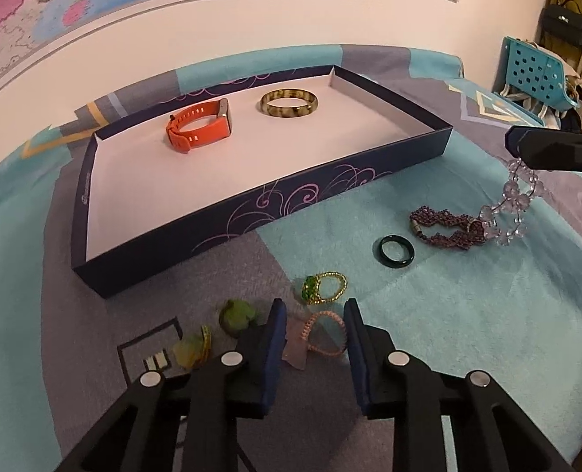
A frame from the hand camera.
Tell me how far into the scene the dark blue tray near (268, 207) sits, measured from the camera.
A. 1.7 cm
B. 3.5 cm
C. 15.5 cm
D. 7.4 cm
C
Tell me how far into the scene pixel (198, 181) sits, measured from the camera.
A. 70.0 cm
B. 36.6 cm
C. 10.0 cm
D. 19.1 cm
D
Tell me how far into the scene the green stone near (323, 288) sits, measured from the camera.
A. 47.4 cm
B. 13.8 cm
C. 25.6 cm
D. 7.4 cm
B
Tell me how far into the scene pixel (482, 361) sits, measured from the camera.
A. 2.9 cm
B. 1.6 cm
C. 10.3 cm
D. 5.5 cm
C
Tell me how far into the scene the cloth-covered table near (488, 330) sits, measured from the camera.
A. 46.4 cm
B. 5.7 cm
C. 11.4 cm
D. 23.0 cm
C
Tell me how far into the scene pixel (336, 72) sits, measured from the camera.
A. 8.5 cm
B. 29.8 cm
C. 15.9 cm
B
